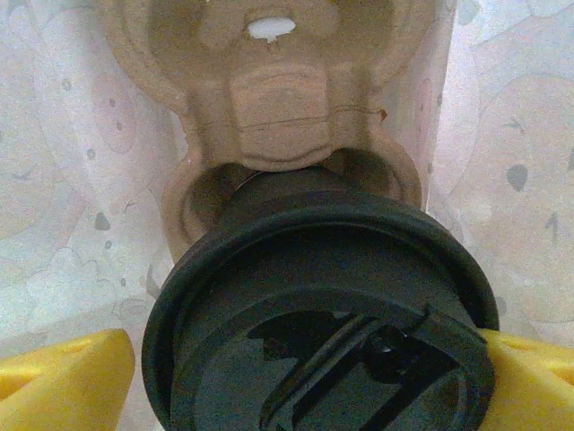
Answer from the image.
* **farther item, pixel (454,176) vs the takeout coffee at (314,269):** pixel (454,176)
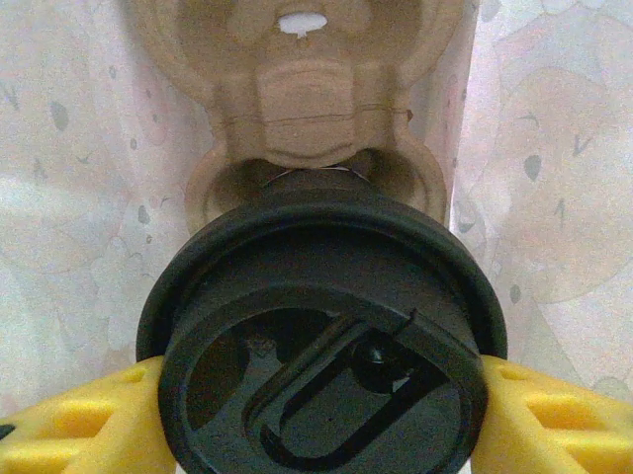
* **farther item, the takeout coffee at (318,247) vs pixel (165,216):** pixel (165,216)
